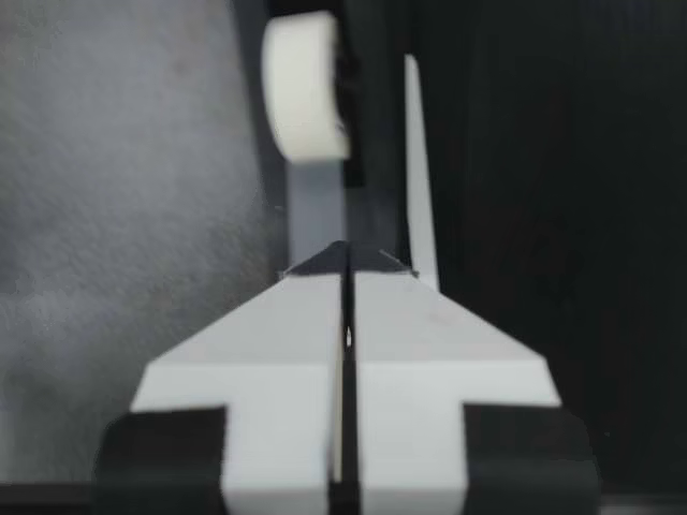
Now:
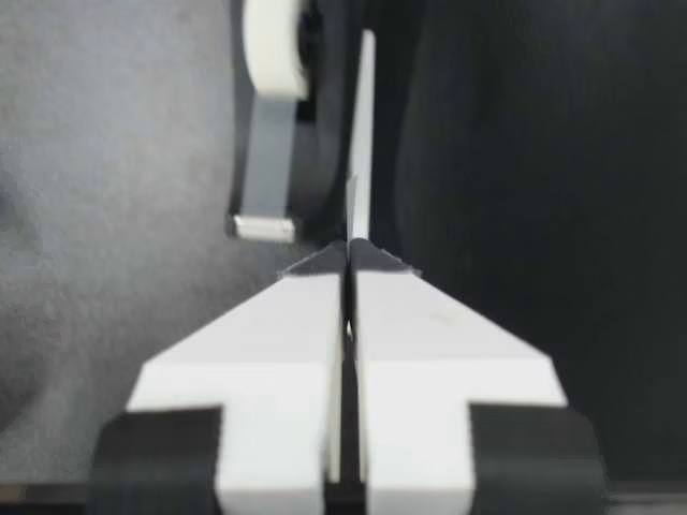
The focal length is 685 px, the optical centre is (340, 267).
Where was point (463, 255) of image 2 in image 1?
[554, 309]
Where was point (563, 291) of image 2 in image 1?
[683, 336]
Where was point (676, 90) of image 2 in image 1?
out of view
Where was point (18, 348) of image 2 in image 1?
[49, 472]
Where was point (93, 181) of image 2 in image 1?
[99, 276]
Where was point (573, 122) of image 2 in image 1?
[673, 131]
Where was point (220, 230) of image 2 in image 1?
hidden
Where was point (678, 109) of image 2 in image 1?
out of view
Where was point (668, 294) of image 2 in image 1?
out of view
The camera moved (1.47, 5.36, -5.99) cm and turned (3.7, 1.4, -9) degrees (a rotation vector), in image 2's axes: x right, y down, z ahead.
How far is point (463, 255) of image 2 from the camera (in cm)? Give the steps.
In image 1: (554, 309)
Lens distortion: small
Corrected for the turn = (554, 309) rotated by (-3.7, -1.4, 9) degrees = (525, 385)
Shift in y = 385 - 255 = 130 px
Pixels from centre = 385 - 267 = 118 px
Depth = (focal length * move down - pixels from centre * move ahead) / shift = (685 * 5.36 - 118 * (-5.99)) / 130 = (3671.6 - (-706.82)) / 130 = 4378.42 / 130 = 33.7 cm
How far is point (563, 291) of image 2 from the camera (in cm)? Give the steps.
In image 1: (683, 336)
Lens distortion: small
Corrected for the turn = (683, 336) rotated by (-3.7, -1.4, 9) degrees = (648, 432)
Shift in y = 432 - 291 = 141 px
Pixels from centre = 432 - 267 = 165 px
Depth = (focal length * move down - pixels from centre * move ahead) / shift = (685 * 5.36 - 165 * (-5.99)) / 141 = (3671.6 - (-988.35)) / 141 = 4659.95 / 141 = 33.0 cm
